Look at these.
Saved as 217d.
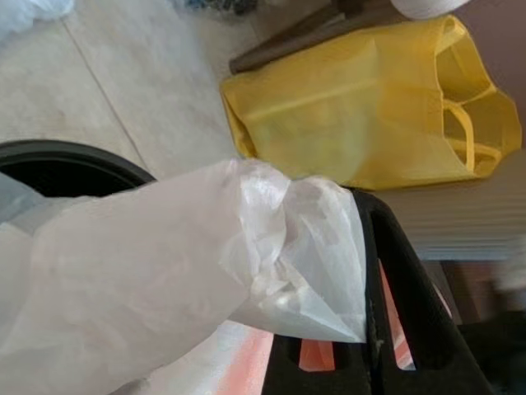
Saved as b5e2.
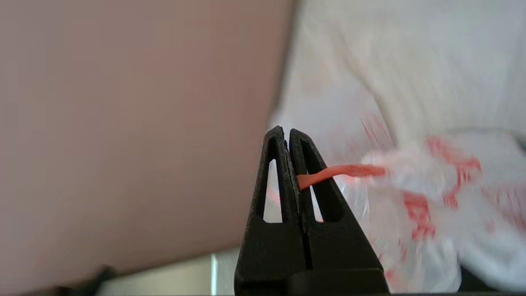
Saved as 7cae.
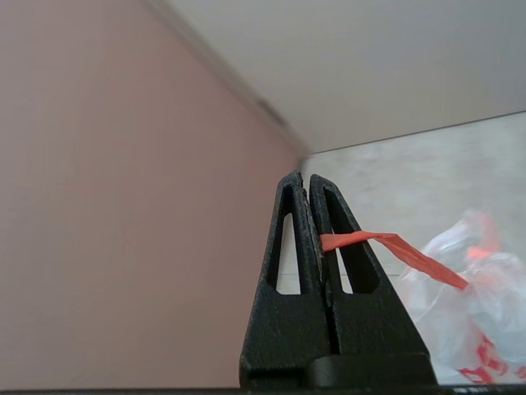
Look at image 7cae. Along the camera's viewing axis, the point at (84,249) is seventy-six centimetres out.
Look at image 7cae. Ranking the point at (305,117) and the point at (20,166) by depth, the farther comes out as the point at (305,117).
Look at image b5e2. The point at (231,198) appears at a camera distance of ninety-two centimetres.
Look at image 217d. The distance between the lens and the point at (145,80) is seventy-eight centimetres.
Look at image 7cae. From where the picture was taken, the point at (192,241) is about ninety-seven centimetres away.
